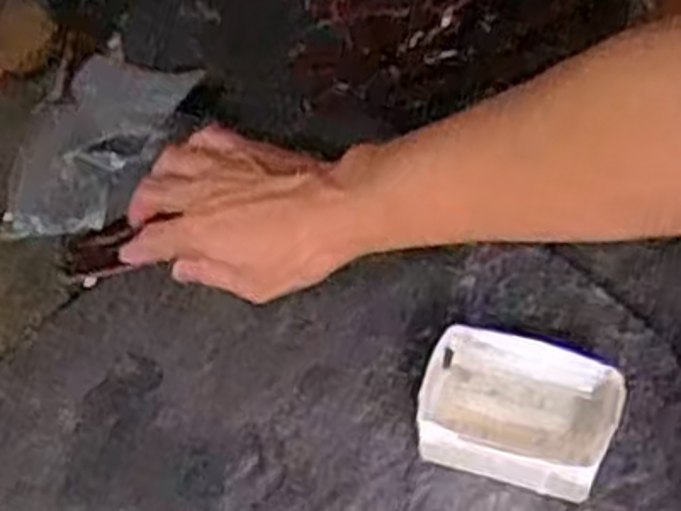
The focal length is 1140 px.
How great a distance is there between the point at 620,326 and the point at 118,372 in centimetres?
30.0

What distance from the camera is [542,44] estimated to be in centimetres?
83.6

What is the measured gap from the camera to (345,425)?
0.653m

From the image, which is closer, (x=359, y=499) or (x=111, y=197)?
(x=359, y=499)

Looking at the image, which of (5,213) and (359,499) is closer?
(359,499)

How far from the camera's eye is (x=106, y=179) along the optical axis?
753 millimetres

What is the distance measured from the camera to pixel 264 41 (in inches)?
33.97

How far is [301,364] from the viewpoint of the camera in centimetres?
67.3

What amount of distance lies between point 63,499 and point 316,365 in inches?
6.49

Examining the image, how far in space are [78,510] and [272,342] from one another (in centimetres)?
14.9

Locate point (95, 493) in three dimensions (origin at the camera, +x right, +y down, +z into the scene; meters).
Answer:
(-0.139, 0.135, 0.637)

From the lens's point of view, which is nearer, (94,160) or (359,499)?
(359,499)

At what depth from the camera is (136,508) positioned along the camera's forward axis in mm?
633

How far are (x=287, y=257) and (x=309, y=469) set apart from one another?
0.410 ft

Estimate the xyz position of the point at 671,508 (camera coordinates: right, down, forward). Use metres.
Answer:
(0.180, 0.138, 0.619)

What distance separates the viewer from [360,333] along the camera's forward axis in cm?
67.7

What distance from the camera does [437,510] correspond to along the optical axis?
0.625 metres

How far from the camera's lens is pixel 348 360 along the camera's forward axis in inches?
26.43

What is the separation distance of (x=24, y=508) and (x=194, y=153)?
22.5 cm

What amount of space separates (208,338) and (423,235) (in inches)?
7.08

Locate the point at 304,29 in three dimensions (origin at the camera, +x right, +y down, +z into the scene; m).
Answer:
(-0.027, -0.166, 0.853)
